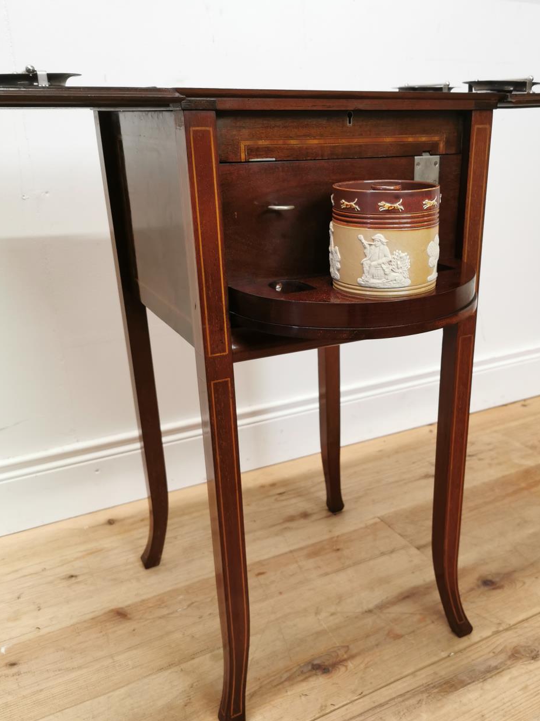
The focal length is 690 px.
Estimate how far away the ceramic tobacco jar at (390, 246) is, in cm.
86.1
